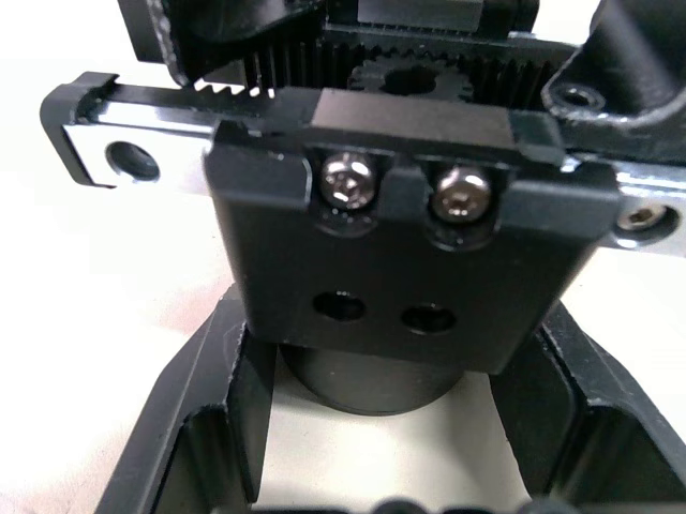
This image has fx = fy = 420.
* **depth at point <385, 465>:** 8.3 centimeters
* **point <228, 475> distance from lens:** 6.5 centimeters
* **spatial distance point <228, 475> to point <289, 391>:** 2.6 centimeters
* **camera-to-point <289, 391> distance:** 8.9 centimeters
